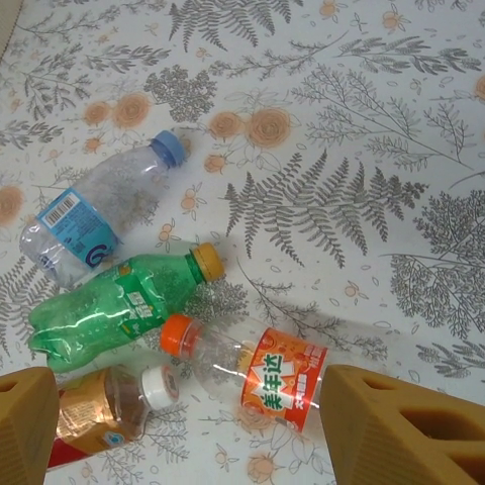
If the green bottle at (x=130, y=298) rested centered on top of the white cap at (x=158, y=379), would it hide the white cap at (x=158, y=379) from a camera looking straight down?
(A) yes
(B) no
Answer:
A
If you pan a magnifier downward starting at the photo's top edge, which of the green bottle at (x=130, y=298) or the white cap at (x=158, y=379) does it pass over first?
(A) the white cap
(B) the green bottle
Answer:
B
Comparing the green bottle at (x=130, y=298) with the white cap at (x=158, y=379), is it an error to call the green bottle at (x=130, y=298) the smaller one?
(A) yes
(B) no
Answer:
A
